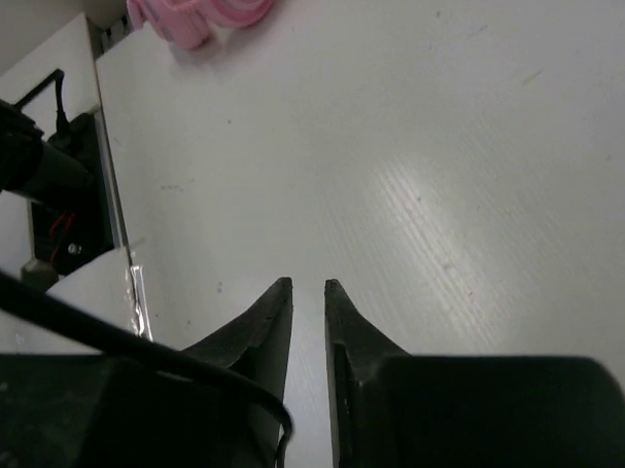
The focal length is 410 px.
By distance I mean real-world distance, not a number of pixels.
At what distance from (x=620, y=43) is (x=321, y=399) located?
32.6cm

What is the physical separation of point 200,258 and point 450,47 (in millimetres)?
279

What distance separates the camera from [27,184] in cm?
39.3

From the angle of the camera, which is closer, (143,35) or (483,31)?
(483,31)

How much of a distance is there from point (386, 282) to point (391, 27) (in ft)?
0.764

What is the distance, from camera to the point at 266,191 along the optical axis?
1.172ft

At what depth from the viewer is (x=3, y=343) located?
43.1 centimetres

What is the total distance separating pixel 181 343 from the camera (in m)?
0.343

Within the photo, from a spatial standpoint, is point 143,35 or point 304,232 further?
point 143,35

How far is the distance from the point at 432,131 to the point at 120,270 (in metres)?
0.312

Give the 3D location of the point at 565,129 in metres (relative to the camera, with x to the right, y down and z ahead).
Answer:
(0.175, -0.072, 0.272)

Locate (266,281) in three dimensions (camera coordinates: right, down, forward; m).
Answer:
(-0.037, 0.038, 0.329)

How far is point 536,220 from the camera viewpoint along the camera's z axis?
26.1 cm

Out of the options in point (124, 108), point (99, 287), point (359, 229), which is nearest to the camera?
point (359, 229)

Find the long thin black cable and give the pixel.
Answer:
(88, 326)

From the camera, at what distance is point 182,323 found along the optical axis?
0.349 metres

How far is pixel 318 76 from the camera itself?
37.6cm

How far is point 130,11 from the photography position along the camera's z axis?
1.323 feet
